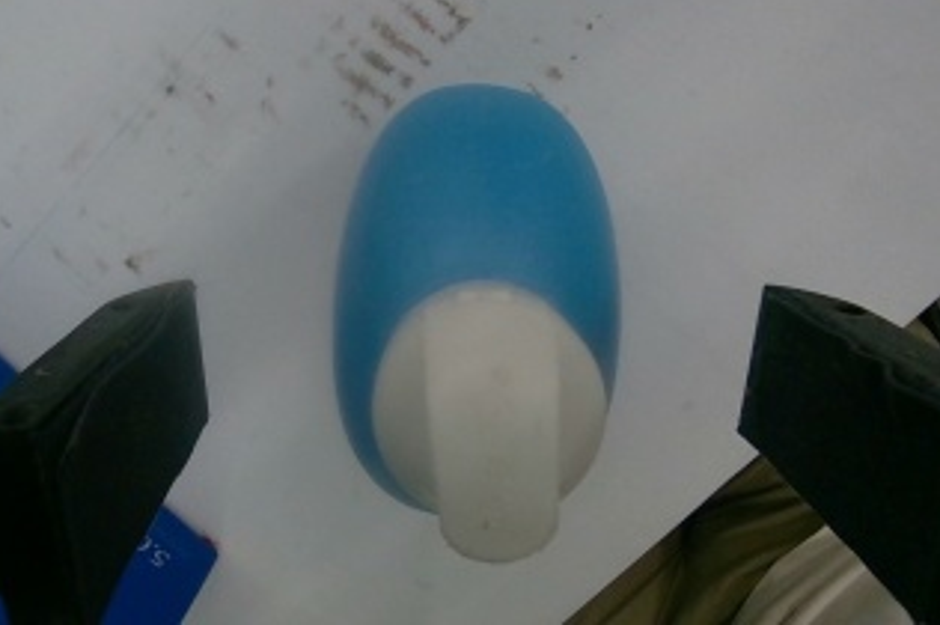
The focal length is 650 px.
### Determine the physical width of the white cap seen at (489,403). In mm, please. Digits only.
32

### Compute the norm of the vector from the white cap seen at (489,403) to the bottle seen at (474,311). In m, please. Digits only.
0.015

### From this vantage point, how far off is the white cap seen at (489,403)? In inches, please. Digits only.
3.3

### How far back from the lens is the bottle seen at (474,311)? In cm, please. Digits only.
9.3

